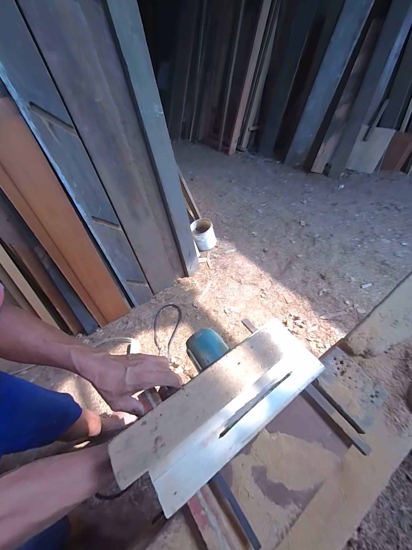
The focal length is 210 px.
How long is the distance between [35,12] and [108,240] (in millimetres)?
697

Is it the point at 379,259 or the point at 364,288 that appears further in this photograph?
the point at 379,259

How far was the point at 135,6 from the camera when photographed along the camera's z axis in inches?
22.45

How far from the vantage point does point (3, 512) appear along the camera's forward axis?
0.274 meters

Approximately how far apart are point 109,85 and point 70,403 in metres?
1.045

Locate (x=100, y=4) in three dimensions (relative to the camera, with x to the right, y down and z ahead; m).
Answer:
(-0.298, -0.762, 0.590)

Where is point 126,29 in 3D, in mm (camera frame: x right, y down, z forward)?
(-247, -761, 648)

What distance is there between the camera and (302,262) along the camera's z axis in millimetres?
1581

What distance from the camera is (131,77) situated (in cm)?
71.3

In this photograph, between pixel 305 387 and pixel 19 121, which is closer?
pixel 305 387

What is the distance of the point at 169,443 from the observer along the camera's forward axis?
12.51 inches

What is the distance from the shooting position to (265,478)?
1.084 feet

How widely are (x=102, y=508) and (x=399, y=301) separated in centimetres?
123.8

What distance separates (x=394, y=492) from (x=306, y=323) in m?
0.705

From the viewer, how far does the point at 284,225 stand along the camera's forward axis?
6.159 ft

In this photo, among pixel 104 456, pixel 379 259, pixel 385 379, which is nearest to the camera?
pixel 104 456

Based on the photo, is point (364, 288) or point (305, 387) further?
point (364, 288)

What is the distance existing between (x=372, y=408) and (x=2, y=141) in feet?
3.831

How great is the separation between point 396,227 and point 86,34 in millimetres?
2335

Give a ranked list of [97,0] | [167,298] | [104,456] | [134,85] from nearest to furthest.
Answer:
1. [104,456]
2. [97,0]
3. [134,85]
4. [167,298]

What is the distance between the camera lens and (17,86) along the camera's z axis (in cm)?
60.7

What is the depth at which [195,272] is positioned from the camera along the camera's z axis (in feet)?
4.967

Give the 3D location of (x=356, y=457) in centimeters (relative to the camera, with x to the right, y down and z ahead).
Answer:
(26.1, 31.6, 36.2)
